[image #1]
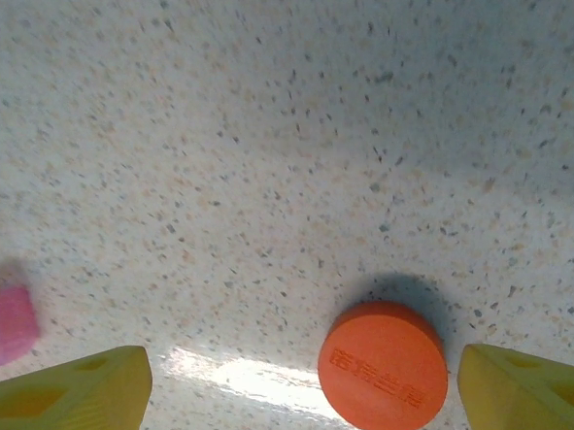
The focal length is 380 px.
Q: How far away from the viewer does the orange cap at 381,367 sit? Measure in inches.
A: 5.7 inches
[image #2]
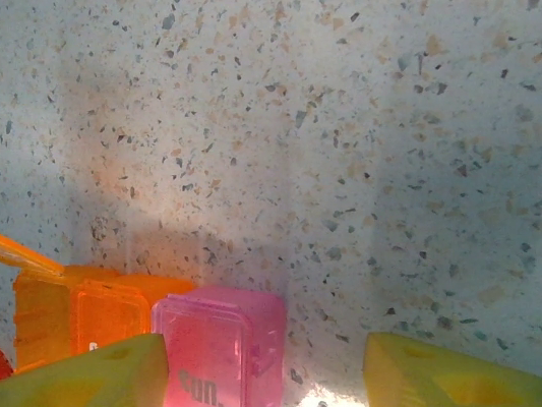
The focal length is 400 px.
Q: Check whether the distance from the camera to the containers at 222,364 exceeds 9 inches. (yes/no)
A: no
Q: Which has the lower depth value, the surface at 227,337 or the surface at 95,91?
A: the surface at 227,337
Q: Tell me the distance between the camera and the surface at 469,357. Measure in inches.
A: 3.0 inches
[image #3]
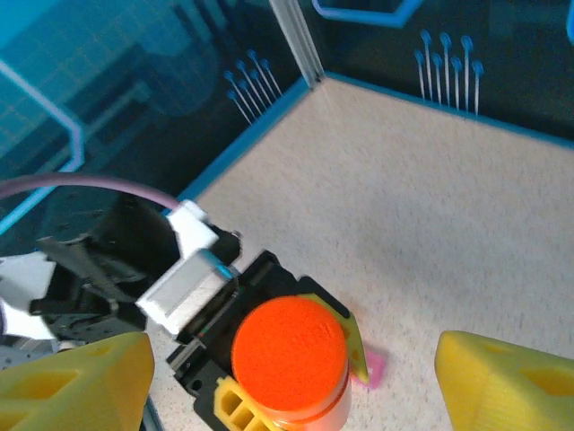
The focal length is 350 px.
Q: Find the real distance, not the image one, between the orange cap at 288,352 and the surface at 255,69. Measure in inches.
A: 30.8 inches
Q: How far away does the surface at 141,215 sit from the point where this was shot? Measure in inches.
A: 9.3 inches
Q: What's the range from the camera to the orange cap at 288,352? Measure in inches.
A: 5.9 inches
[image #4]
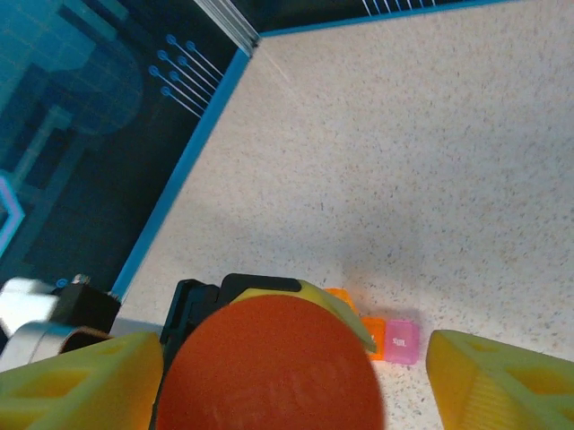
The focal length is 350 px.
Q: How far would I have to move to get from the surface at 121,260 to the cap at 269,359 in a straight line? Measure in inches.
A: 29.5 inches
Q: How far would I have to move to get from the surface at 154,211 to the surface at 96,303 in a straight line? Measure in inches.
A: 25.4 inches
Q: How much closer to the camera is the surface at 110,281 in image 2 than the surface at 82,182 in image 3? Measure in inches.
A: 3.2 inches
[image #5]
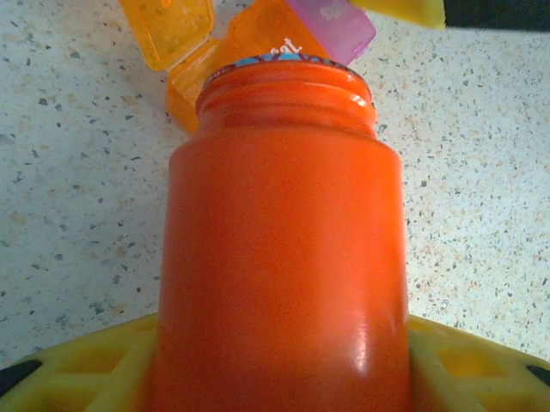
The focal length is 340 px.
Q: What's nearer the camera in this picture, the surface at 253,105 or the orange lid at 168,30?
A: the surface at 253,105
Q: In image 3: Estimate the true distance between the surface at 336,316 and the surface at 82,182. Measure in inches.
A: 6.4 inches
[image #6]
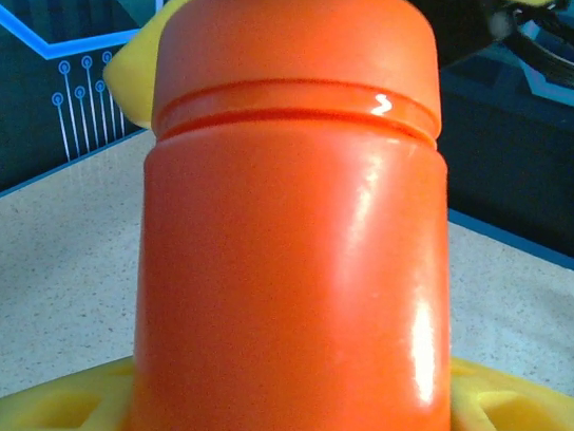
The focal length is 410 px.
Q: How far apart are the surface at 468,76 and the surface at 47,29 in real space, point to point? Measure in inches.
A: 22.0 inches
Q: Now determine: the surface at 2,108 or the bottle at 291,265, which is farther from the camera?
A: the surface at 2,108
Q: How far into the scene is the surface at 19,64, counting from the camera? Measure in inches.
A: 19.3 inches
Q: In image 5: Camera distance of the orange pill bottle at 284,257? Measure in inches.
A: 2.0 inches
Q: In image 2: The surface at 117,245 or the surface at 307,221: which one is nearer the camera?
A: the surface at 307,221
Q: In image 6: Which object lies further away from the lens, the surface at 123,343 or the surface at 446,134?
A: the surface at 446,134
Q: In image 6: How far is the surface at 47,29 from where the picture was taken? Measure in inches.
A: 19.8 inches
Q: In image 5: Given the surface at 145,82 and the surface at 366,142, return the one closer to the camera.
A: the surface at 366,142
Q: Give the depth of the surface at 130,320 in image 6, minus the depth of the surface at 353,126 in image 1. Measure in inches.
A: 9.3 inches
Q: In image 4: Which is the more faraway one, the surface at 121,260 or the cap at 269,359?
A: the surface at 121,260
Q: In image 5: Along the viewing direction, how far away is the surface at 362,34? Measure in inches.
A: 5.4 inches
